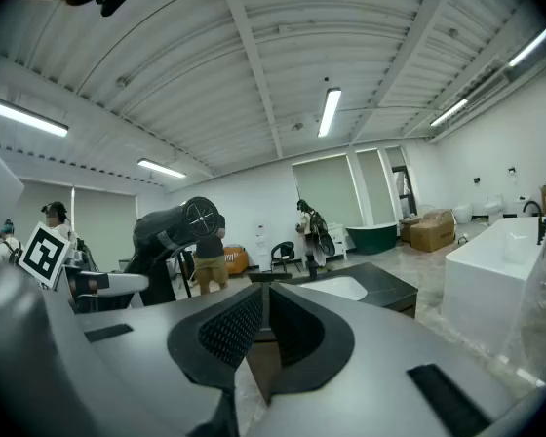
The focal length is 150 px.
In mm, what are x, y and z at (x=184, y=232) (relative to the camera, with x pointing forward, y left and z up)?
(143, 93, -16)

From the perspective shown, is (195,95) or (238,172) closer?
(195,95)

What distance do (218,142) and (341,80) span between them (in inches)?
89.54

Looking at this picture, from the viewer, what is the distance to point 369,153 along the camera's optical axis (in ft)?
10.979

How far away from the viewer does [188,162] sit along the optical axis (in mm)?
2598

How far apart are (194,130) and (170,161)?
104.5cm

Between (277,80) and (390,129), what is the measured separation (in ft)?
11.078

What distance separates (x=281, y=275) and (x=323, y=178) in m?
2.820

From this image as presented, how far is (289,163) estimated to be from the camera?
3.547 m

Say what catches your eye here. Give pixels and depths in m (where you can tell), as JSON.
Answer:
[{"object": "counter", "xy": [389, 289], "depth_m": 0.570}, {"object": "dryer", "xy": [171, 226]}]

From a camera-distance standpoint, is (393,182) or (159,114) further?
(393,182)

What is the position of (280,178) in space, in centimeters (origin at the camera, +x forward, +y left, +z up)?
(356.8, -18.3, 97.6)

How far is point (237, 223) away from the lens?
11.971 ft

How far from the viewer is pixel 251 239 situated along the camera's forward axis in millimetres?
3614

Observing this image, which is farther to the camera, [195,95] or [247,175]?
[247,175]

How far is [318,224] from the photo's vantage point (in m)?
2.663

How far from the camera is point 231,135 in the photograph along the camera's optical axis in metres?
2.336

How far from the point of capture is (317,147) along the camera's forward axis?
10.573ft
